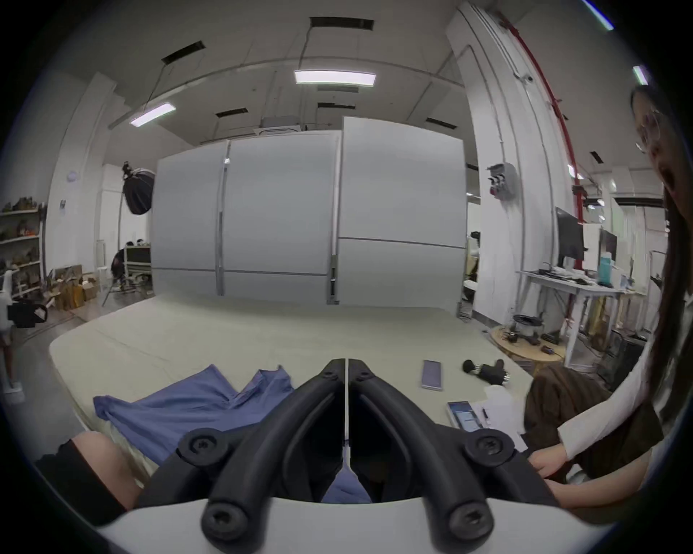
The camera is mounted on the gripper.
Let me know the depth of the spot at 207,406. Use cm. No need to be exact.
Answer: 36 centimetres
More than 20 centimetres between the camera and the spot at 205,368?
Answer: Yes
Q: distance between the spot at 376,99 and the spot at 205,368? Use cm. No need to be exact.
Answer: 734 centimetres
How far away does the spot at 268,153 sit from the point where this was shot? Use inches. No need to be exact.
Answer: 58 inches
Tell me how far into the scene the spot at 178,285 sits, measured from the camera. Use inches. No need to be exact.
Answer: 63 inches
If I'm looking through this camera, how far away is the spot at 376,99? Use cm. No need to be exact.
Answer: 476 centimetres
